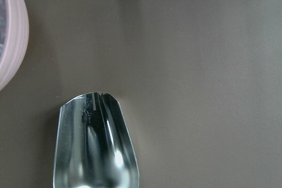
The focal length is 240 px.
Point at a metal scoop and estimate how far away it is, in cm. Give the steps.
Location: (96, 164)
Edge pixels: (54, 154), (135, 154)
Span in pixels = 135 - 54 = 81 px
True span ≈ 9.3 cm
Distance from the camera = focal length · true span / span in pixels = 240 · 9.3 / 81 = 27.6 cm
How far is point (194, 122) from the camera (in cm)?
30.1
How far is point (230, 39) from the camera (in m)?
0.292
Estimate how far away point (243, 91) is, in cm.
29.7
